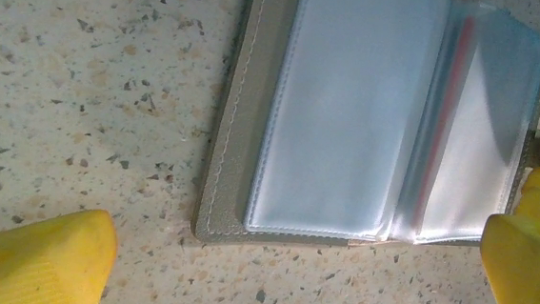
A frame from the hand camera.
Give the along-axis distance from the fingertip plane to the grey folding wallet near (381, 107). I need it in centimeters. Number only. 4.7
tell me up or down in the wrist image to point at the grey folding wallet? up
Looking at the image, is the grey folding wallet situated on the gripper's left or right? right
